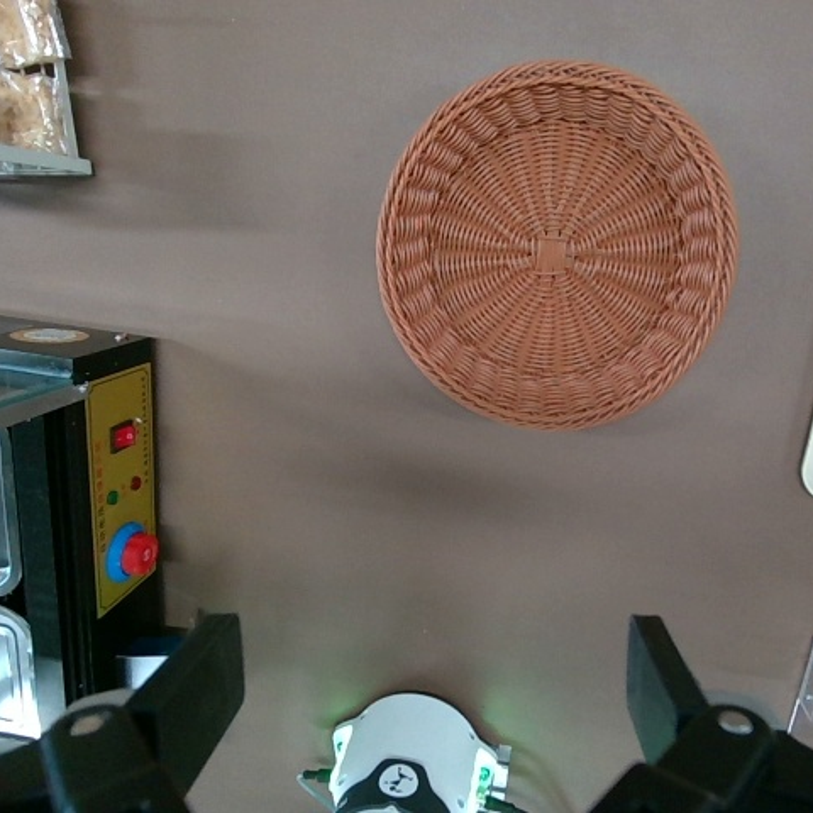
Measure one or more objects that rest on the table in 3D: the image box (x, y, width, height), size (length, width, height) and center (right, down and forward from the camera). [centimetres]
round wicker basket: [378, 61, 359, 369], [28.3, 28.3, 5.9], [12.4, -12.9, 55.2] cm

